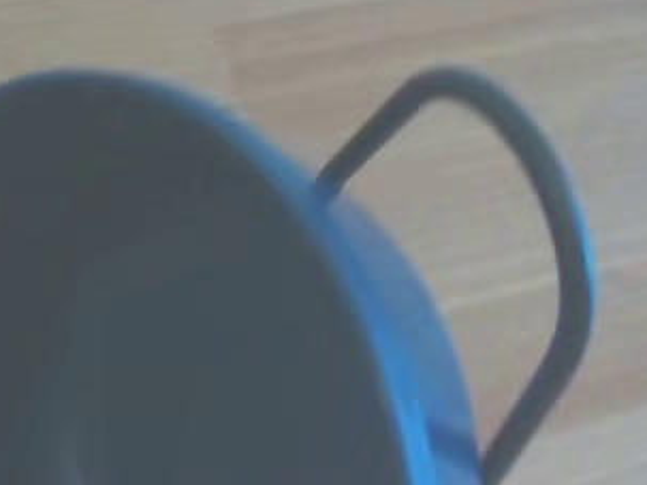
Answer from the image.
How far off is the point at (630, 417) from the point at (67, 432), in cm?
approx. 14.2 centimeters

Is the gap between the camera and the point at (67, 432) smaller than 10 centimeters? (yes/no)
no

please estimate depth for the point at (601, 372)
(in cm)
approx. 33.8 centimeters

